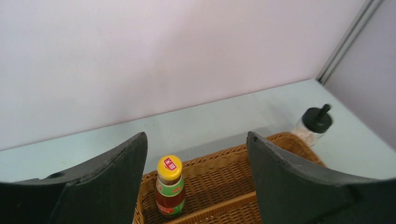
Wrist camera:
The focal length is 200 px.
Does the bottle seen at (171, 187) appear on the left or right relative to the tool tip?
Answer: left
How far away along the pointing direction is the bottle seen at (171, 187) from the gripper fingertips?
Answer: 18 millimetres
